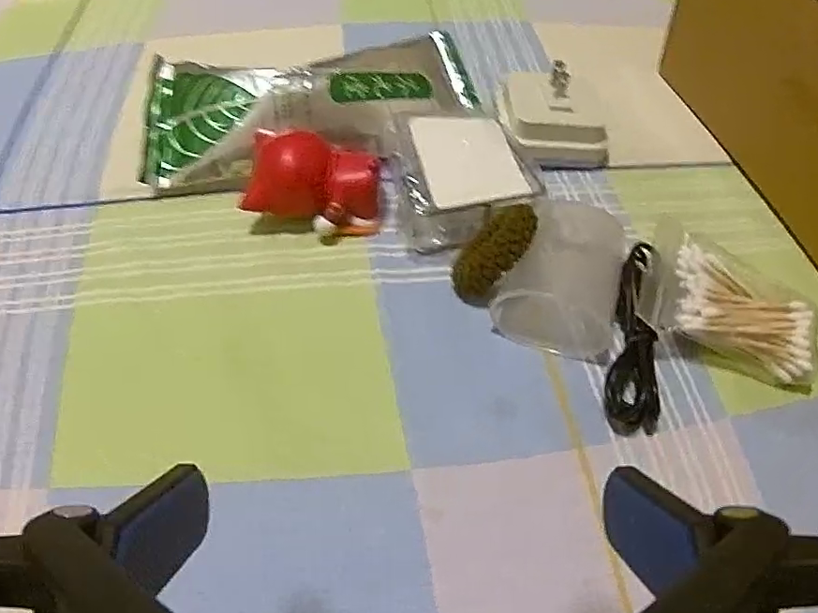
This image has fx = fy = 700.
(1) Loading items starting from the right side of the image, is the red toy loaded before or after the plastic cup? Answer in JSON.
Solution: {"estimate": "after"}
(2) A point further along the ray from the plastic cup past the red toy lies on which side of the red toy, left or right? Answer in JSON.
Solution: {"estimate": "left"}
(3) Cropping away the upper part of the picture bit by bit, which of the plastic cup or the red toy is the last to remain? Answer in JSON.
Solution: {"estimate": "the plastic cup"}
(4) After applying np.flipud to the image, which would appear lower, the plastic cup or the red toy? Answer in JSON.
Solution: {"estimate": "the red toy"}
